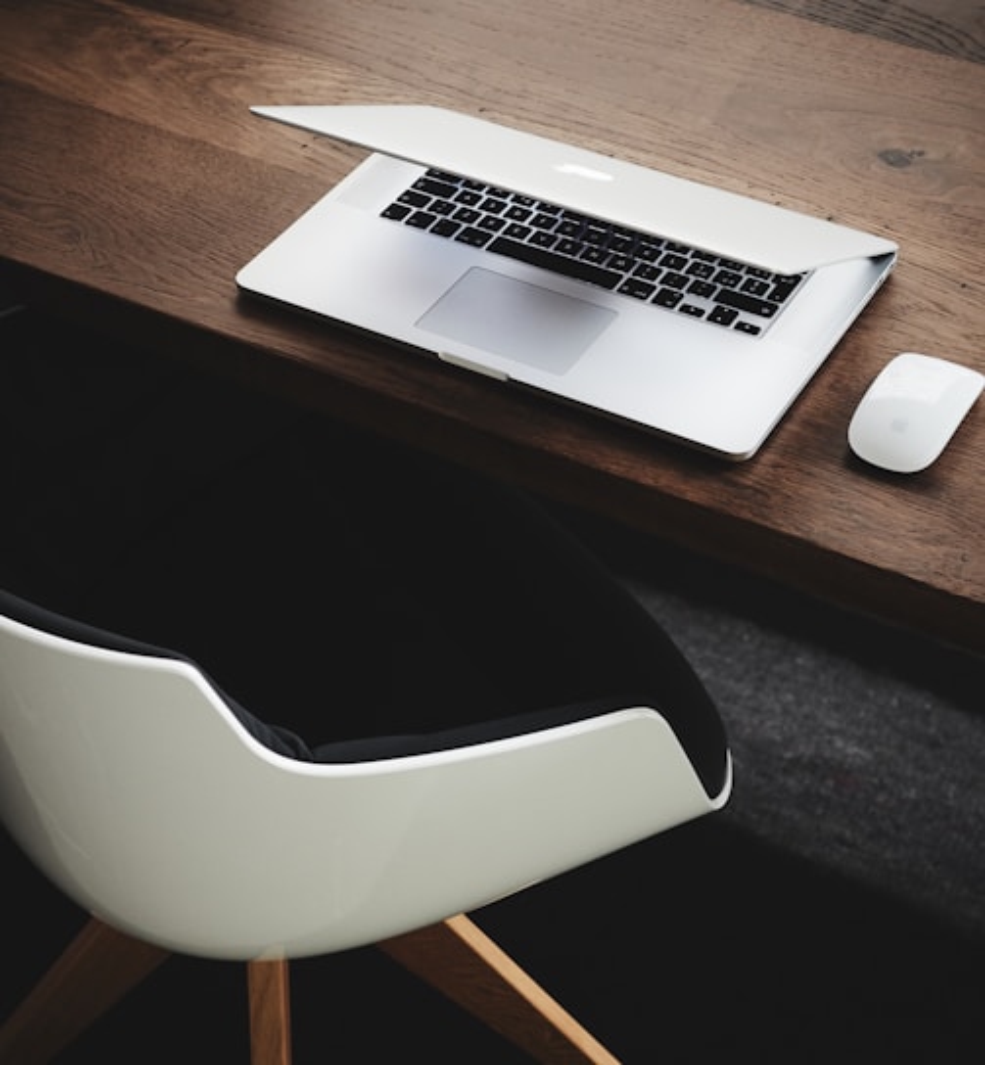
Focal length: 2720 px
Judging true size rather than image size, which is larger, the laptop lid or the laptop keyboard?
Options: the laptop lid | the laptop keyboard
the laptop lid

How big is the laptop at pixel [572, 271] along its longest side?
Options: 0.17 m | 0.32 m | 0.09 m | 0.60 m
0.32 m

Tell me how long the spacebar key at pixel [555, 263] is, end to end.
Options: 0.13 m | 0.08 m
0.08 m

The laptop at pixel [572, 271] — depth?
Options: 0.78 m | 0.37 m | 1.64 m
1.64 m

